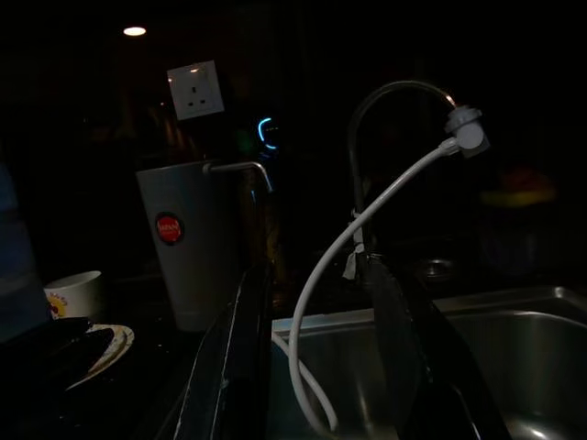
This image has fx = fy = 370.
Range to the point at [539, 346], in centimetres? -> 44.2 centimetres.
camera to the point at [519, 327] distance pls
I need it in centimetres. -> 45.1 centimetres.
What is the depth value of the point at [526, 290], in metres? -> 0.483 metres.
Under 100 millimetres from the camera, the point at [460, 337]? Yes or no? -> Yes.
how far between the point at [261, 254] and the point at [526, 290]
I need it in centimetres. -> 36.2 centimetres.
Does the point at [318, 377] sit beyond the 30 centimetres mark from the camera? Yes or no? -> Yes.
